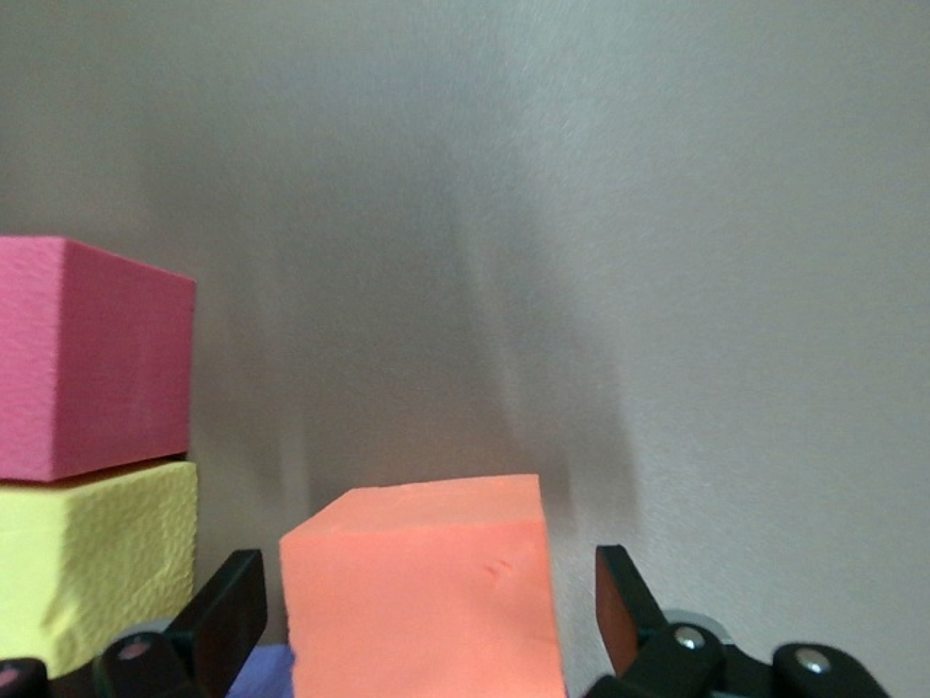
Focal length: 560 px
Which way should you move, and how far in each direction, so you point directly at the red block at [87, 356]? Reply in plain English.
Lining up the fingers on the red block at [87, 356] means moving them 0.089 metres to the left and 0.060 metres up.
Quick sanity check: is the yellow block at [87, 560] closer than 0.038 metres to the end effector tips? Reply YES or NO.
NO.
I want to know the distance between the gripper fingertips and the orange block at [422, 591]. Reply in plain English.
The orange block at [422, 591] sits 0.047 metres from the gripper's fingertips.
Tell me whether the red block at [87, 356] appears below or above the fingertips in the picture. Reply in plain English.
The red block at [87, 356] appears above the fingertips in the picture.
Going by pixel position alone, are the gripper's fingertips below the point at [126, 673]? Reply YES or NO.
NO.
